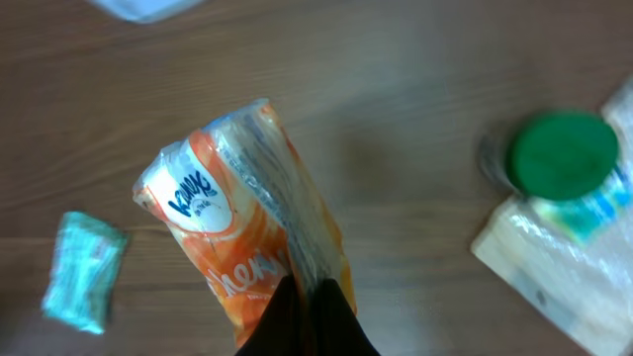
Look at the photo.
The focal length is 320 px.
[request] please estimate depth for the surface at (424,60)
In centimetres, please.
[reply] 30.5 centimetres
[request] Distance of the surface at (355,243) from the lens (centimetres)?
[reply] 33.9 centimetres
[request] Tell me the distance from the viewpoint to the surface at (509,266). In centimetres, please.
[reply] 30.4 centimetres
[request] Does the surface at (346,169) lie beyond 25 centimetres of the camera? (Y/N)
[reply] Y
